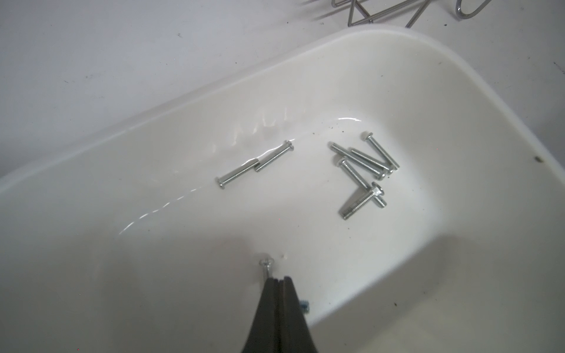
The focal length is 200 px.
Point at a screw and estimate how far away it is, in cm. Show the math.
Pixel: (369, 138)
Opposite edges: (367, 135), (399, 167)
Size in pixels = sqrt((399 - 367)^2 + (167 - 135)^2) = 45 px
Actual size ≈ 3.4 cm
Distance from the camera = focal length * actual size / size in pixels = 200 * 3.4 / 45 = 15.1 cm
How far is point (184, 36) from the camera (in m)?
0.205
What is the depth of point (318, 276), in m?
0.131
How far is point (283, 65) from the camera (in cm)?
11.4
